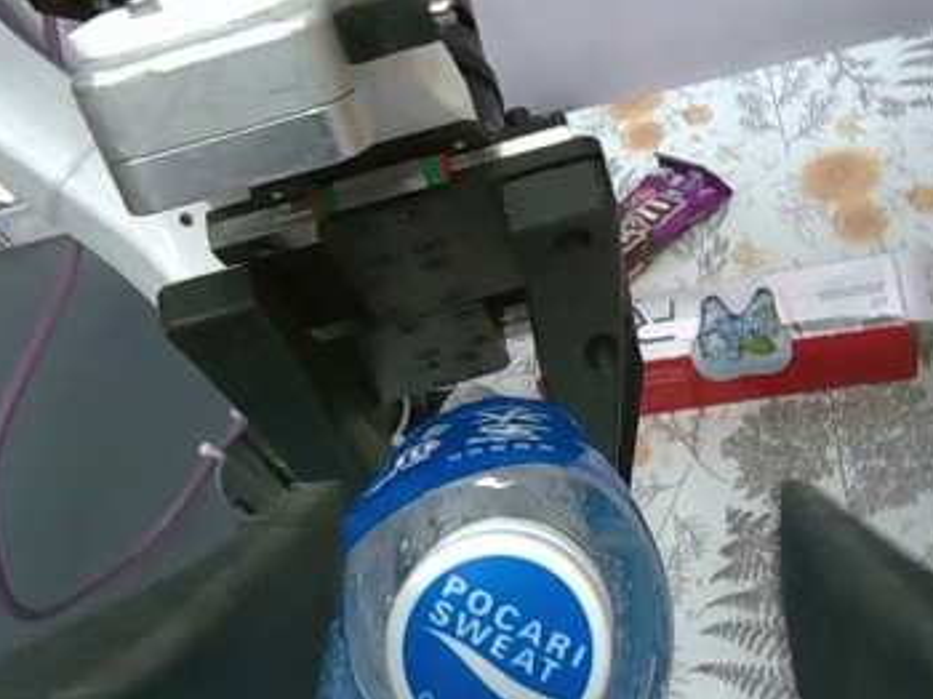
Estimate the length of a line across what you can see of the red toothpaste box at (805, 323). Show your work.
Actual size ~ 6.0 cm
Edges: (798, 271), (815, 390)
Apparent size = sqrt((815 - 798)**2 + (390 - 271)**2) = 120 px
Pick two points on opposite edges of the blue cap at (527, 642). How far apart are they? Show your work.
Actual size ~ 3.1 cm
Edges: (387, 642), (611, 642)
Apparent size = 611 - 387 = 224 px
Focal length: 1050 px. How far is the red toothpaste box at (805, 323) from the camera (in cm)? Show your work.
Distance = focal length * actual size / apparent size = 1050 * 6.0 / 120 = 52.5 cm
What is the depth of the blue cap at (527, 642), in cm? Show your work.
Distance = focal length * actual size / apparent size = 1050 * 3.1 / 224 = 14.5 cm
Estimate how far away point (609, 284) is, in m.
0.223
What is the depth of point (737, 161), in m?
0.653
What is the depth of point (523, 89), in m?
0.780
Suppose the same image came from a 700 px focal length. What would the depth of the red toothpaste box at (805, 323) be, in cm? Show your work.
Distance = focal length * actual size / apparent size = 700 * 6.0 / 120 = 35.0 cm
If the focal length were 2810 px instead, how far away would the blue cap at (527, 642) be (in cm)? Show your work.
Distance = focal length * actual size / apparent size = 2810 * 3.1 / 224 = 38.9 cm
